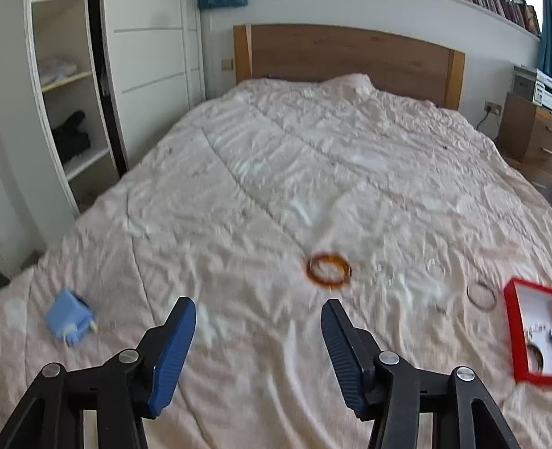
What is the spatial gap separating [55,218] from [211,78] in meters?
1.475

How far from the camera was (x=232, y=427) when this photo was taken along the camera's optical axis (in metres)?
0.252

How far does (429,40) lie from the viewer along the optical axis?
51.49 inches

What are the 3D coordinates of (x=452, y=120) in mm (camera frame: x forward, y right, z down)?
(1174, 953, -559)

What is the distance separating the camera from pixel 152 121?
1230mm

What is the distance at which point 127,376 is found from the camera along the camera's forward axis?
66 millimetres

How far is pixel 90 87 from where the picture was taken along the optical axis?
87.0 centimetres

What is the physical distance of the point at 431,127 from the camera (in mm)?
1085

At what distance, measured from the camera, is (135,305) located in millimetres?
377

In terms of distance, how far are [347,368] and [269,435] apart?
0.260 m

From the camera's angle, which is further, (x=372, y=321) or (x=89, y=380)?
(x=372, y=321)

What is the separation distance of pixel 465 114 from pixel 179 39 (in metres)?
1.980

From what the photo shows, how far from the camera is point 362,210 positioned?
0.577 m

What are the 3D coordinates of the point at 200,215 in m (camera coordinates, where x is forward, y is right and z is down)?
(0.573, -0.160, -0.020)

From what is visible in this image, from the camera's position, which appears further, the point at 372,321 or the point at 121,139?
the point at 121,139

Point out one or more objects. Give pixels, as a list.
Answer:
- amber bangle (328,269)

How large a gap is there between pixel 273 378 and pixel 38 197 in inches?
43.52

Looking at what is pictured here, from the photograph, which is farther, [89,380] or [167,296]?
[167,296]
